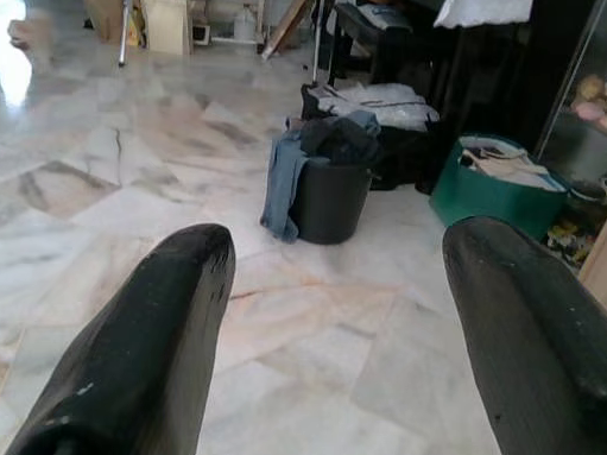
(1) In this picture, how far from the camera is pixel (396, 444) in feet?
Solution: Maybe 3.0 feet.
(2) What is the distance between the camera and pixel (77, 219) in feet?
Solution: It's roughly 4.3 feet from the lens.
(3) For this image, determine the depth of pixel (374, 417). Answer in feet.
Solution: Pixel (374, 417) sits about 3.1 feet away.
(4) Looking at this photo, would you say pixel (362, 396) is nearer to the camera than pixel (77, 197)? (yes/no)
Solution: yes
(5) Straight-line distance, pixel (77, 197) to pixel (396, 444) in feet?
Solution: About 3.6 feet.
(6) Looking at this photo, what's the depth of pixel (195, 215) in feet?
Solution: Pixel (195, 215) sits about 4.6 feet away.
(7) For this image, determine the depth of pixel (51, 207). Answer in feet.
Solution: I'd estimate 4.4 feet.
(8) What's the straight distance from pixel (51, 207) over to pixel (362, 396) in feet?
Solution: Somewhere around 3.3 feet.
